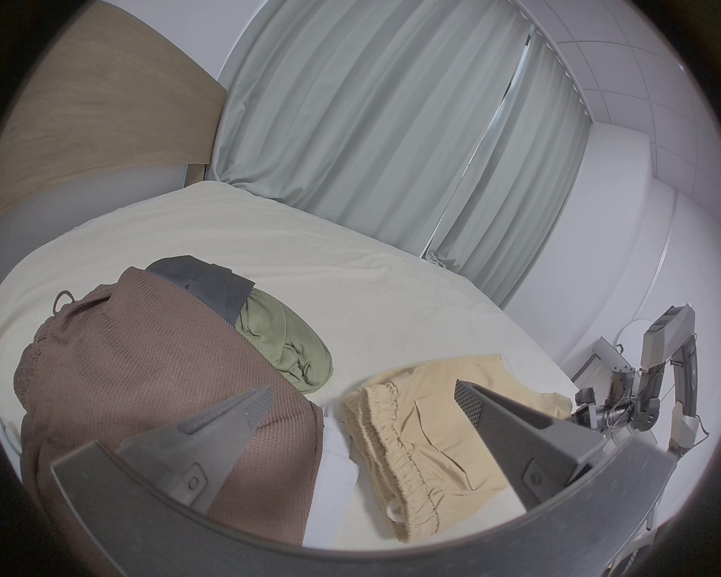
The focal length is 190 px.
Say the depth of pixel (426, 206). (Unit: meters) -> Around 1.172 m
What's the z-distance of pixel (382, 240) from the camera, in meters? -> Around 1.258 m
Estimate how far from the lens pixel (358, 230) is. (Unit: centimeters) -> Around 117.9 cm
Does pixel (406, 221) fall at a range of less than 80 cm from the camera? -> No
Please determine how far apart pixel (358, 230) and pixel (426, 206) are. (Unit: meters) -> Around 0.475 m
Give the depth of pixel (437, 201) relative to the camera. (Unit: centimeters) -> Around 116.1 cm
